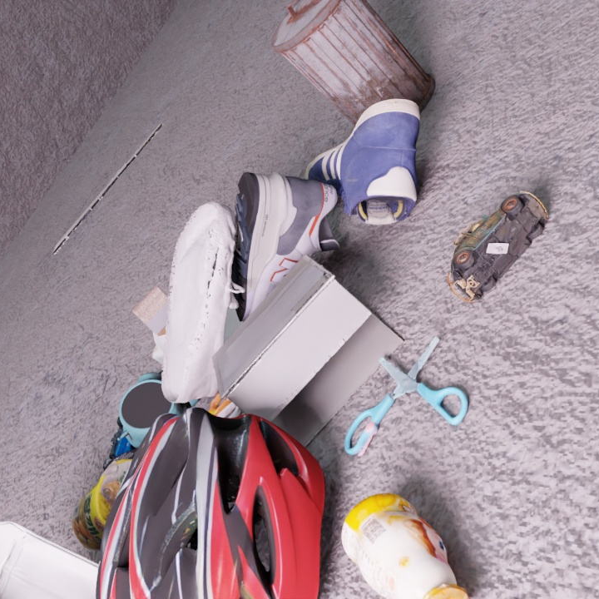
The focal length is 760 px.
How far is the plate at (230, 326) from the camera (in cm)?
106.1
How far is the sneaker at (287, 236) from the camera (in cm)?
93.8
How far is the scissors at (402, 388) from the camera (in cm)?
68.5
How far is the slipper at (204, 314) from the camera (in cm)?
92.2
